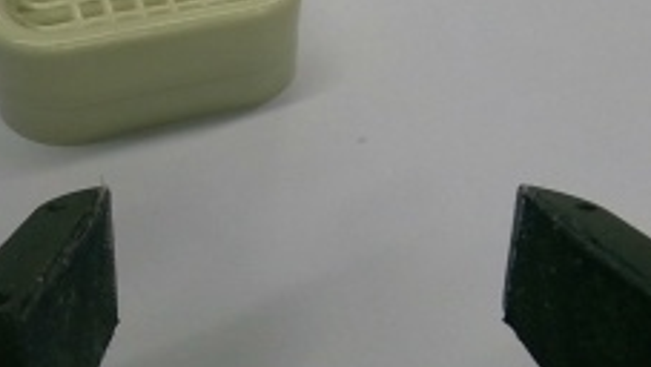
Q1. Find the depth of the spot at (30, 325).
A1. Looks like 2.5 inches.

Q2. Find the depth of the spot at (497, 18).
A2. Looks like 8.5 inches.

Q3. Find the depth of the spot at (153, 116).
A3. Looks like 6.4 inches.

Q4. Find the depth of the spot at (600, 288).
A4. Looks like 3.3 inches.

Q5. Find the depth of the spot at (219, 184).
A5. Looks like 6.3 inches.

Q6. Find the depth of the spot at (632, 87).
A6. Looks like 8.1 inches.

